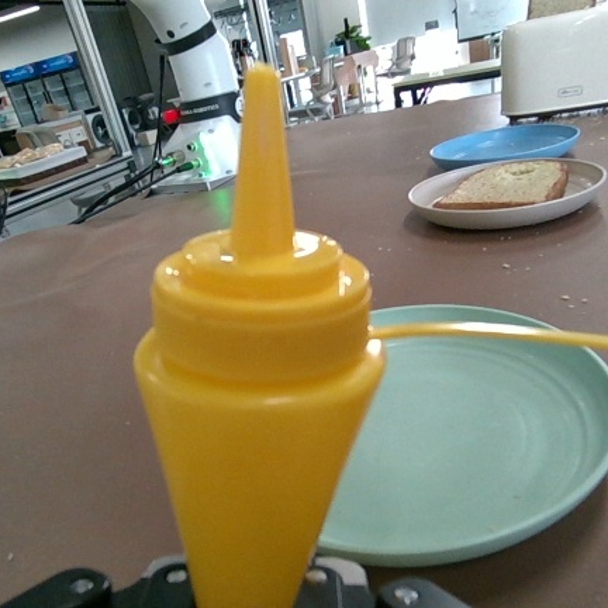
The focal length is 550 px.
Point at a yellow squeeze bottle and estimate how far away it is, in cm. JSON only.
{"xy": [258, 362], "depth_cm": 8.1}
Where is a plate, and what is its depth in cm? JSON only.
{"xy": [490, 435], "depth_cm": 26.3}
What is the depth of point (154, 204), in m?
0.96
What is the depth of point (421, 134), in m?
1.08
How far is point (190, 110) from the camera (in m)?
0.99
